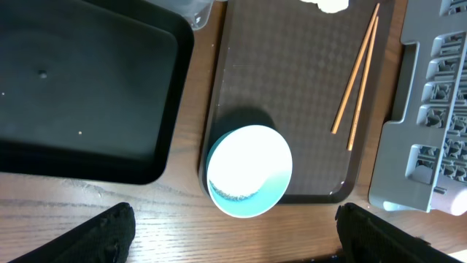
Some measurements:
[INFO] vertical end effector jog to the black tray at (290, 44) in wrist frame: Up by 33 mm.
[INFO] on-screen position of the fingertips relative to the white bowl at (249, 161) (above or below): Below.
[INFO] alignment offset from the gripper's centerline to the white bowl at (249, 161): Right by 20 mm and down by 112 mm.
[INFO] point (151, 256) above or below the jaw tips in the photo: Below.
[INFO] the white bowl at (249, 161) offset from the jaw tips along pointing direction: 210 mm.
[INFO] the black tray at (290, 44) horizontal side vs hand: Right.
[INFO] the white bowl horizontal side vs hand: Right.
